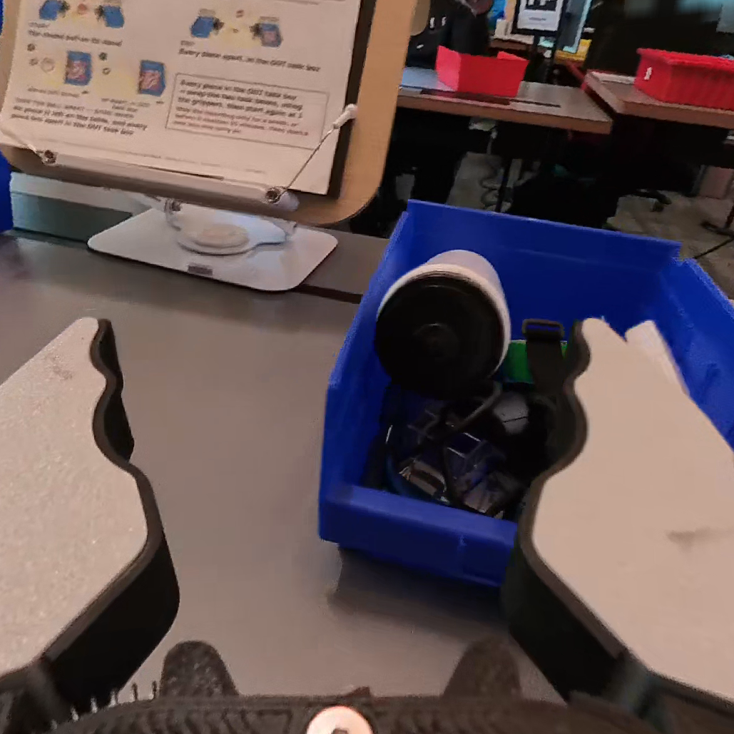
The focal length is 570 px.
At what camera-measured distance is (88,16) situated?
44.7 centimetres

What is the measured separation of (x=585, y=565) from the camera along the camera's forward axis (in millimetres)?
72

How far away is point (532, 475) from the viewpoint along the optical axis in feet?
0.99

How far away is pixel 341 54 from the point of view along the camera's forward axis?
437 mm

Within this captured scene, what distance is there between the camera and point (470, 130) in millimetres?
1643

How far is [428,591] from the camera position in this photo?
284 millimetres

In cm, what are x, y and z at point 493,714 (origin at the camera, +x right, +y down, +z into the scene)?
(1.1, 3.1, 5.4)

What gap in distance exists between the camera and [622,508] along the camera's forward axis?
0.08 meters

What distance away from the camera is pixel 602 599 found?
0.226 feet

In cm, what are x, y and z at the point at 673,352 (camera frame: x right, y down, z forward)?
(20.7, -1.3, 40.4)

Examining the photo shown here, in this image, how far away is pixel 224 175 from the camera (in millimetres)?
439
